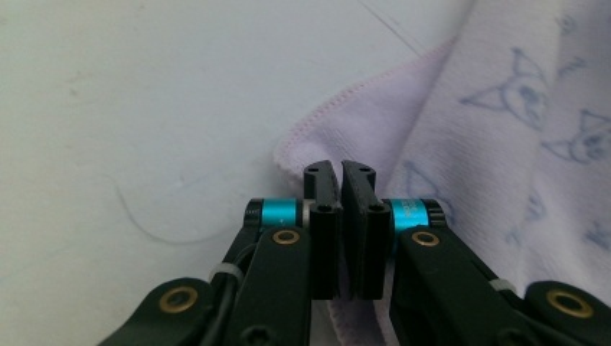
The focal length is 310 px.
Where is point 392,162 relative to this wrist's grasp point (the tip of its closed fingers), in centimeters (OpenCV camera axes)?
(2.2, -1.0, 0.2)

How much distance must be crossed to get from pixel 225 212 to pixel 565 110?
149 millimetres

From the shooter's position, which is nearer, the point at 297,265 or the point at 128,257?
the point at 297,265

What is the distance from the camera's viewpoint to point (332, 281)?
0.08 metres

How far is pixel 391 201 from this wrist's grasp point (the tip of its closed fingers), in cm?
3.3

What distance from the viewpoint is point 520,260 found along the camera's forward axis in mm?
92

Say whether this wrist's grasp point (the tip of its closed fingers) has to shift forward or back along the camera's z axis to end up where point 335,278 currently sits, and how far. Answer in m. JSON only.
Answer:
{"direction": "back", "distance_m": 0.033}

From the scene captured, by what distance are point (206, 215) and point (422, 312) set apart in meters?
0.08

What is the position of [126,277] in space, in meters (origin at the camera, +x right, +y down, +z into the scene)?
(-0.059, 0.035, 0.102)

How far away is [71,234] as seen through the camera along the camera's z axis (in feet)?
0.36

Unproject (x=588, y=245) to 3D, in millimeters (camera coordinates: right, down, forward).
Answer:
(87, 23, 95)

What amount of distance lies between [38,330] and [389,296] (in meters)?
0.10

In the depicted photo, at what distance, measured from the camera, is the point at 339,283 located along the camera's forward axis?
0.269ft

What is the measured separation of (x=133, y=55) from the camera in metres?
0.15

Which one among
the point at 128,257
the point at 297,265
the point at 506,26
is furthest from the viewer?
the point at 506,26

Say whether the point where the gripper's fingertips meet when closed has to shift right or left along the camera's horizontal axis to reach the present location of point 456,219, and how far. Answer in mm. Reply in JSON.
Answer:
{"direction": "right", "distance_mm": 35}

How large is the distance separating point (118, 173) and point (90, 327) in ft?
0.18

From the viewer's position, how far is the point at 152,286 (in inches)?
3.97

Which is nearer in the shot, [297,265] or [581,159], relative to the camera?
[297,265]

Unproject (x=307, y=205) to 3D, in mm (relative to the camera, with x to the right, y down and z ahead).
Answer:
(1, 9, 83)

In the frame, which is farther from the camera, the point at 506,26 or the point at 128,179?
the point at 506,26

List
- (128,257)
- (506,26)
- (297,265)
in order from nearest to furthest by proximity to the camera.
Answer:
1. (297,265)
2. (128,257)
3. (506,26)

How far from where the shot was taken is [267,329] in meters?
0.05

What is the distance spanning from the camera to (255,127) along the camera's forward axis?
5.13 inches

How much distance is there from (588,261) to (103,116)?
0.605 ft

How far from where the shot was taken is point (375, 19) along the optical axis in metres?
0.16
